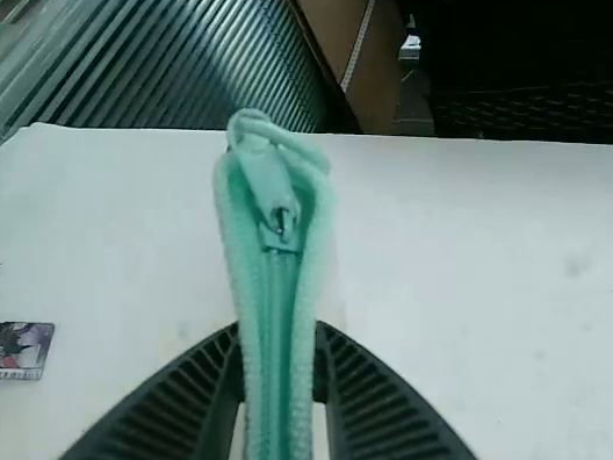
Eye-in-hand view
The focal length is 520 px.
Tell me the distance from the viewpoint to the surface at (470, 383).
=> Somewhere near 32.9 cm.
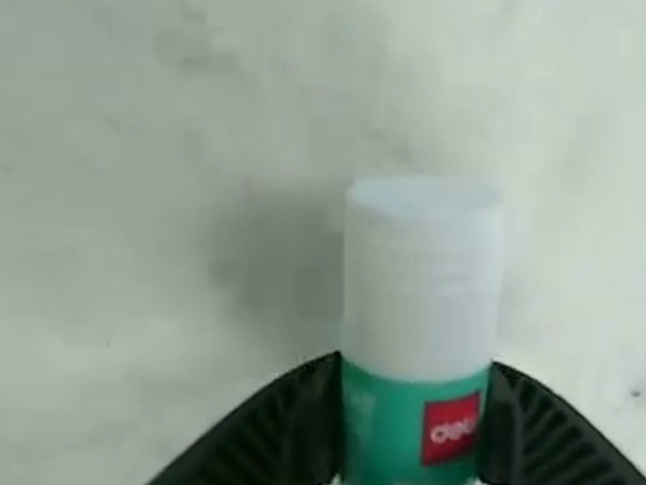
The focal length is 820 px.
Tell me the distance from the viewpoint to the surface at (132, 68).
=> Somewhere near 13.5 cm.
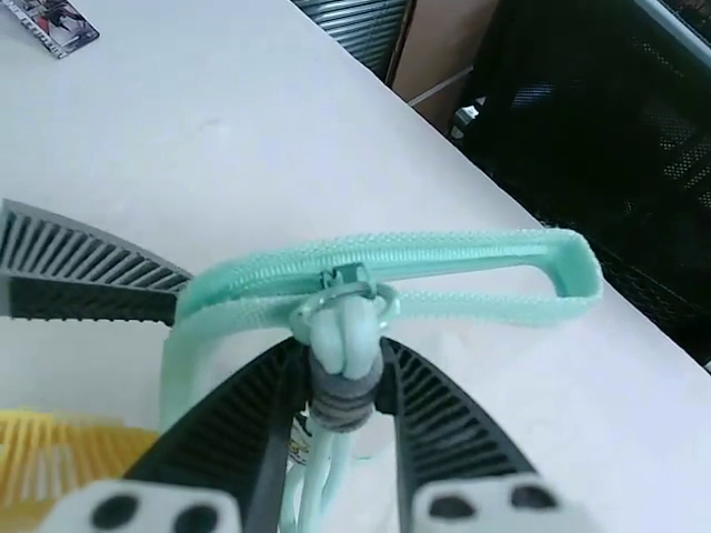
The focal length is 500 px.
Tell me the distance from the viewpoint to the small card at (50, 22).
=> Somewhere near 42.3 cm.
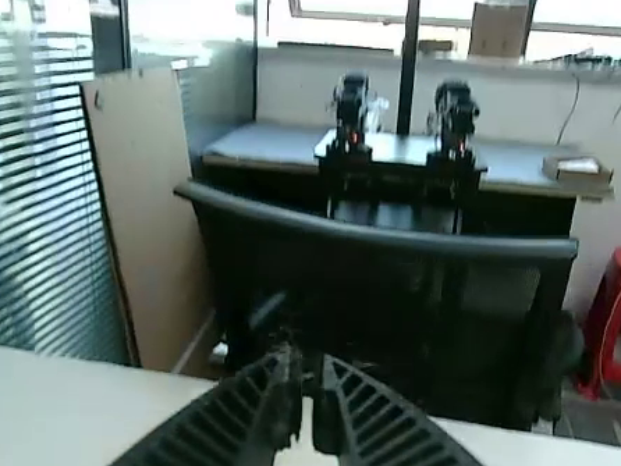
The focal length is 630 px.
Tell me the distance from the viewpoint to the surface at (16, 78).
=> Somewhere near 112.7 cm.
